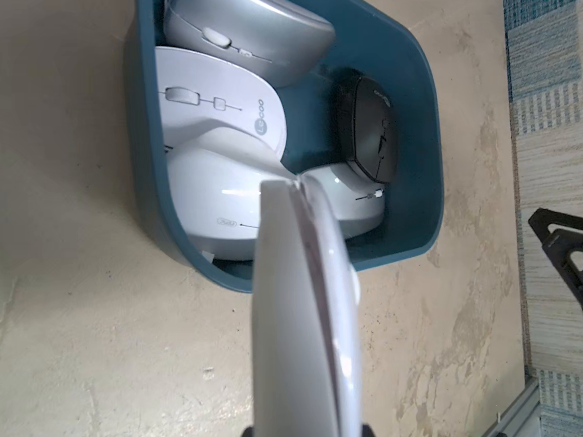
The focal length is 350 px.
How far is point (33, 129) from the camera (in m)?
0.158
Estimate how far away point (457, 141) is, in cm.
47.2
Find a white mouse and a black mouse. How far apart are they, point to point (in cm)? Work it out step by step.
White mouse: at (354, 194), depth ≈ 27.3 cm
Black mouse: at (364, 113), depth ≈ 26.9 cm
Offset in the image plane ≈ 5.9 cm
Depth offset = 27.3 - 26.9 = 0.4 cm
Distance = √(offset in the image plane² + depth offset²) = √(5.9² + 0.4²) = 5.9 cm
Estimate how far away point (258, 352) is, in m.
0.069
